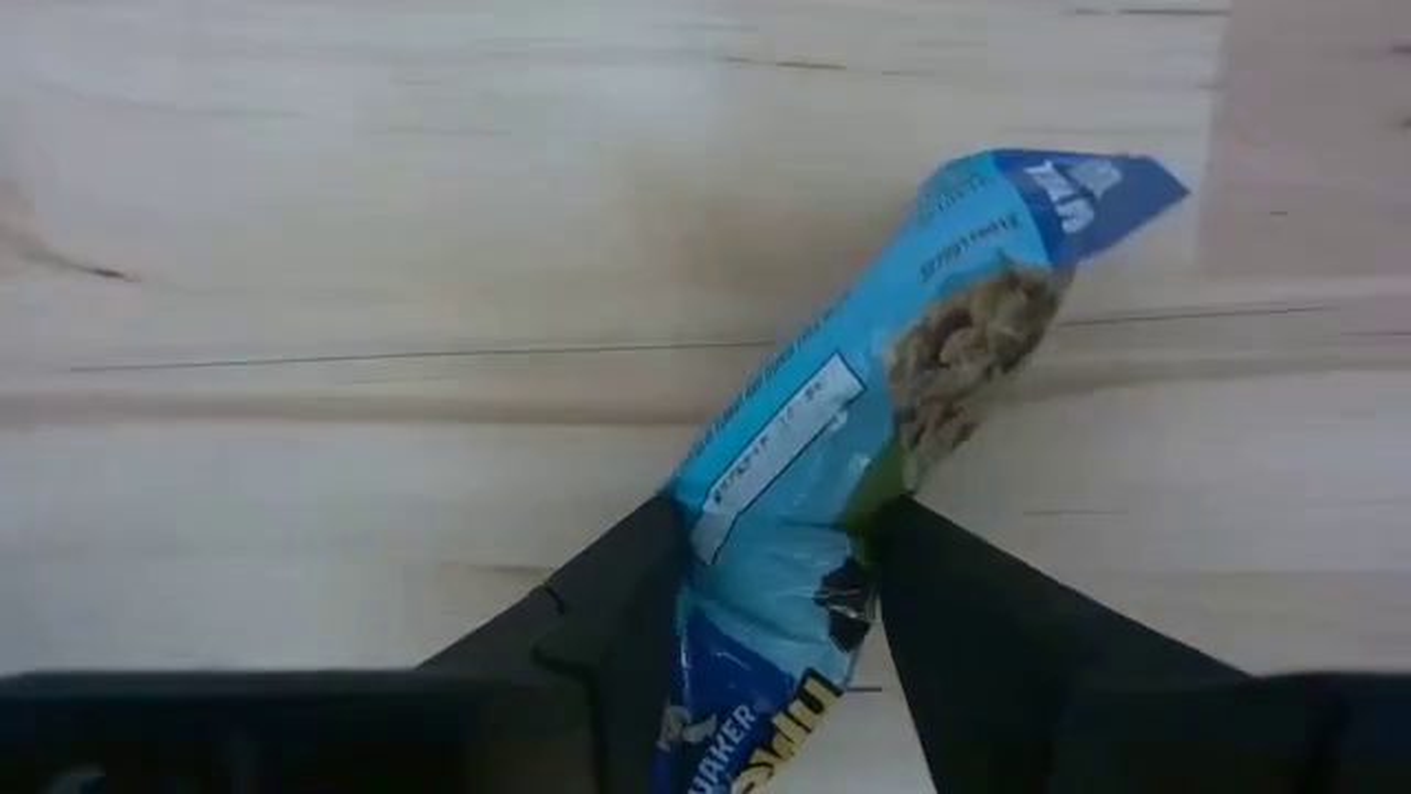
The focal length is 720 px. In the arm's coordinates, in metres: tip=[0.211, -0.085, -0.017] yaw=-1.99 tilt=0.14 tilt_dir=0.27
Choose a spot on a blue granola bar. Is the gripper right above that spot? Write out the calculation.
Blue granola bar: at (882, 420)
Going straight down, the gripper lands at: (775, 521)
Offset right in the image ~ 0.012 m
Offset up in the image ~ 0.023 m
Image right, in the arm's axes = (cos(yaw), sin(yaw)) = (cos(-1.99), sin(-1.99)) = (-0.407, -0.913)
Image up, in the arm's axes = (-sin(yaw), cos(yaw)) = (0.913, -0.407)
Move = offset right * image right + offset up * image up = 0.012 * (-0.407, -0.913) + 0.023 * (0.913, -0.407) = (0.016, -0.020) m
Target = tip + move = (0.211, -0.085) + (0.016, -0.020) = (0.227, -0.105) m
Distance to move = sqrt(0.016**2 + (-0.020)**2) = 0.026 m
Lined up (within 0.02 m)? 0.026 >= 0.02, so no
